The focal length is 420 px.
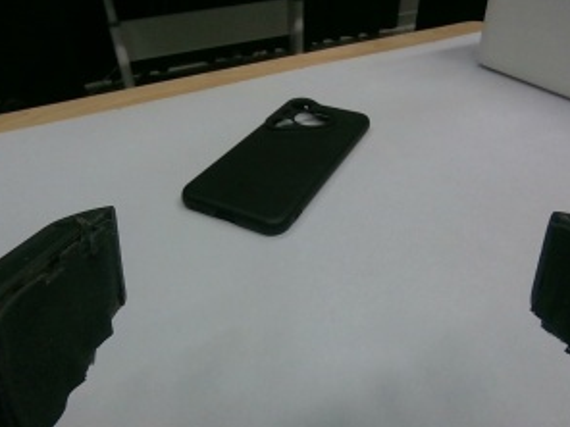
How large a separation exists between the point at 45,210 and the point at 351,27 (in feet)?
8.28

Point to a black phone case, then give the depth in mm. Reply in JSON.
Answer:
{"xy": [278, 164], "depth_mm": 293}

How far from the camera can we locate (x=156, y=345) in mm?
192

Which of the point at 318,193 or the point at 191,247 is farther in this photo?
the point at 318,193

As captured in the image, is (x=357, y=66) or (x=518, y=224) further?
(x=357, y=66)

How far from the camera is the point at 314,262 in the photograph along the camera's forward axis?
9.10 inches

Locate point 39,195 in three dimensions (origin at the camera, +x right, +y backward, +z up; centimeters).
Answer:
(-16.7, -28.5, 1.2)

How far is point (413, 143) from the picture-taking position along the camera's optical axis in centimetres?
33.1

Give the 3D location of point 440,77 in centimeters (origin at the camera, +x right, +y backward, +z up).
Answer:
(16.4, -43.7, 14.3)

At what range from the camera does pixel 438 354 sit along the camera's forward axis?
7.29 inches

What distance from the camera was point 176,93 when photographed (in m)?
0.47

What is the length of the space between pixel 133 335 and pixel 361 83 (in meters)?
0.34

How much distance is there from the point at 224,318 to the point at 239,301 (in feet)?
0.04

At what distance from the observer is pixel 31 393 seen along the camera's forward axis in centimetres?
6.1

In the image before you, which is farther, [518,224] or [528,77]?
[528,77]

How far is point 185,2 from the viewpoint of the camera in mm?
1580

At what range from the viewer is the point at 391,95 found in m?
0.41

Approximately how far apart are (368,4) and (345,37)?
9.03 inches
